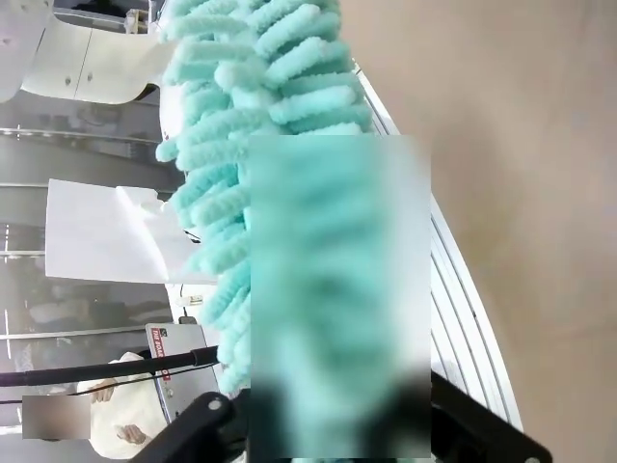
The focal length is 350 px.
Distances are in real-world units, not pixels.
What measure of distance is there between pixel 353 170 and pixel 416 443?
0.253 ft

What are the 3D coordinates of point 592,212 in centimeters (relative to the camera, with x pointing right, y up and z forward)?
(25.0, 2.6, 23.0)

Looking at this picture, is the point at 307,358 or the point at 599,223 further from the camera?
the point at 599,223

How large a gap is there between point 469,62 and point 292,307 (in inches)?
13.96

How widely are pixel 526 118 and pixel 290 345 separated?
0.317 m

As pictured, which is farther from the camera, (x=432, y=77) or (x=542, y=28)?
(x=432, y=77)

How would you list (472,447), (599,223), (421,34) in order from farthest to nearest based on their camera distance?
(421,34) > (599,223) > (472,447)

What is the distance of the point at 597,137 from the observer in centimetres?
21.4

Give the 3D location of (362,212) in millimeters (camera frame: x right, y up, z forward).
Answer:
(16, 8, 95)

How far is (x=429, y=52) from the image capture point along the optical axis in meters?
0.355

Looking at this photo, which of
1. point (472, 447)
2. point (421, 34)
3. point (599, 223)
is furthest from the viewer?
point (421, 34)

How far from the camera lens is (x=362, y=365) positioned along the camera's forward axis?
0.088 metres

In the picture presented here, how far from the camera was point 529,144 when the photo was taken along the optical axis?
10.85 inches

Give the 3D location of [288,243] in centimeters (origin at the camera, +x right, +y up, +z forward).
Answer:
(-0.4, 0.0, 9.6)

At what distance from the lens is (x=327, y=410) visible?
0.085 meters

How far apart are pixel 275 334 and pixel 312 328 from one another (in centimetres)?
1.0

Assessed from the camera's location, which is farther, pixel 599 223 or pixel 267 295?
pixel 599 223

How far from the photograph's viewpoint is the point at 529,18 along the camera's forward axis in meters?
0.240

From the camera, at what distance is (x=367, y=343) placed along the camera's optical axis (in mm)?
90

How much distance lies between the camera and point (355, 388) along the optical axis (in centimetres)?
8.6

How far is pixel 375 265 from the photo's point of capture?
0.093 m

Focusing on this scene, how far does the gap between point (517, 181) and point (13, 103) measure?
3737mm

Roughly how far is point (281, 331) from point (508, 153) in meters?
0.312
